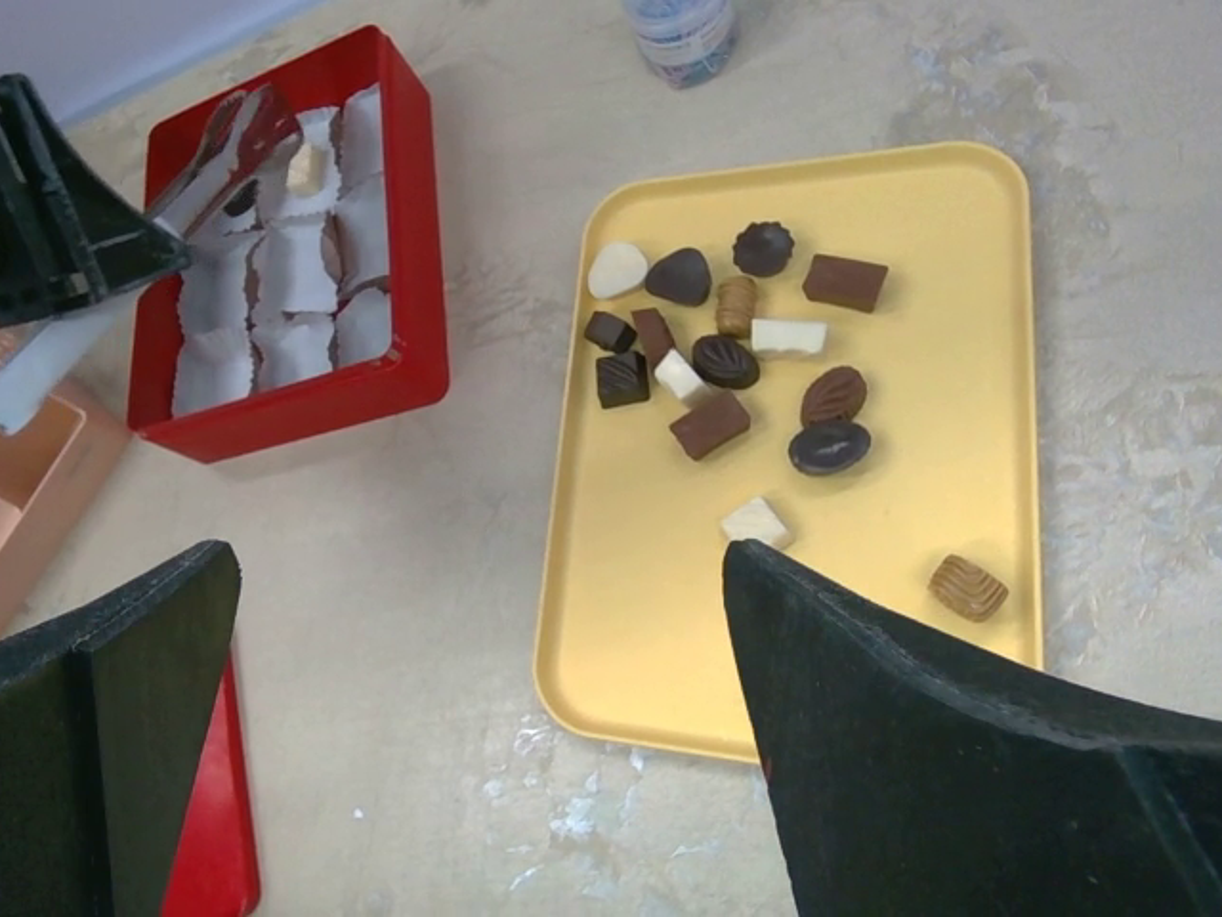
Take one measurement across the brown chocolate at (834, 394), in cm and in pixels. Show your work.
Physical size ≈ 2.8 cm
Opposite edges: (805, 398), (868, 390)
Size in pixels = √((868 - 805)² + (398 - 390)²) = 64 px
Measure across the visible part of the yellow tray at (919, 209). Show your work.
Physical size ≈ 22.3 cm
Opposite edges: (557, 460), (1034, 446)
Size in pixels = √((1034 - 557)² + (460 - 446)²) = 477 px
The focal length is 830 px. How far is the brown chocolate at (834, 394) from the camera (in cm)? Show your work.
Distance = focal length × physical size / size in pixels = 830 × 2.8 / 64 = 36.3 cm
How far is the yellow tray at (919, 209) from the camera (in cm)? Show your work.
Distance = focal length × physical size / size in pixels = 830 × 22.3 / 477 = 38.8 cm
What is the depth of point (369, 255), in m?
0.547
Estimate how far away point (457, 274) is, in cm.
52.6
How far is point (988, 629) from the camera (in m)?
0.352
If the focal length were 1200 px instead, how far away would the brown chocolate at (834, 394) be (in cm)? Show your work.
Distance = focal length × physical size / size in pixels = 1200 × 2.8 / 64 = 52.5 cm
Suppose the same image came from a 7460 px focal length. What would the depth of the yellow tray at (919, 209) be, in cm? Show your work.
Distance = focal length × physical size / size in pixels = 7460 × 22.3 / 477 = 348.8 cm
